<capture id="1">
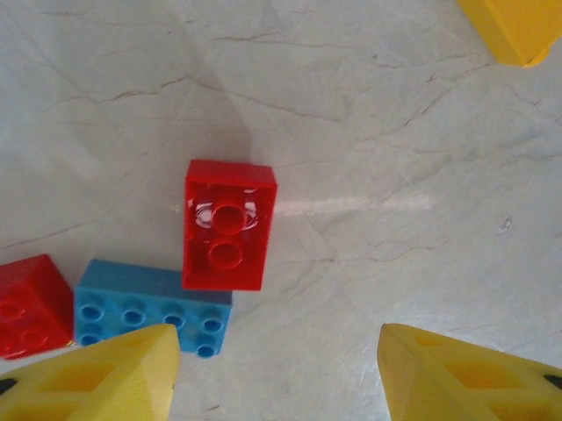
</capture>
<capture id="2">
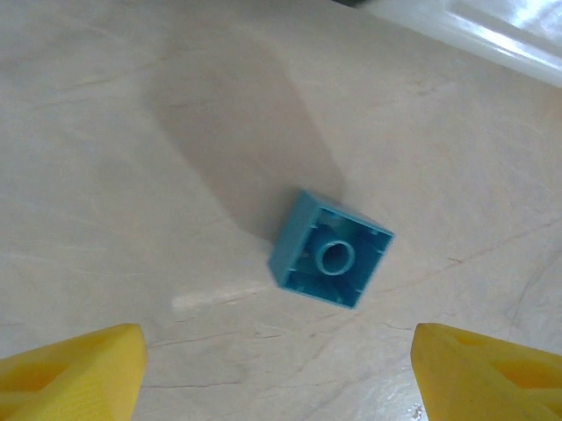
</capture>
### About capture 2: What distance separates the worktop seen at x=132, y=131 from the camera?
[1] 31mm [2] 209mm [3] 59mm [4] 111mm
4

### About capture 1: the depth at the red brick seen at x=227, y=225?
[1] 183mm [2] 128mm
2

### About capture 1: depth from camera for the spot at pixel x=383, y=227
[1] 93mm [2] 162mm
2

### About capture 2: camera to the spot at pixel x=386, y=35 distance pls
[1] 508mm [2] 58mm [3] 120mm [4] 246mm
3

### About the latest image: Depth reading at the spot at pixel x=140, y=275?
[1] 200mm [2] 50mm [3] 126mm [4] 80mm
3

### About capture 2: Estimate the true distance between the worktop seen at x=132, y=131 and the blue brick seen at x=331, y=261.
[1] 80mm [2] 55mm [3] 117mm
1

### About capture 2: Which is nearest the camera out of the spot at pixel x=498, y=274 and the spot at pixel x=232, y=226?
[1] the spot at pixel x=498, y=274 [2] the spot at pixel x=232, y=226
2

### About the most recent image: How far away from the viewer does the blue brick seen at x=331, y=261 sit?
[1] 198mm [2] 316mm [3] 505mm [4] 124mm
4

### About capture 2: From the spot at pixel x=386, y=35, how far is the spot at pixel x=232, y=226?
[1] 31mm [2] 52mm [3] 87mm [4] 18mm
3

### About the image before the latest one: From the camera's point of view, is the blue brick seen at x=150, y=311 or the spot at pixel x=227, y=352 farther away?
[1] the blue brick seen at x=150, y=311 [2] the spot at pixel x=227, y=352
2

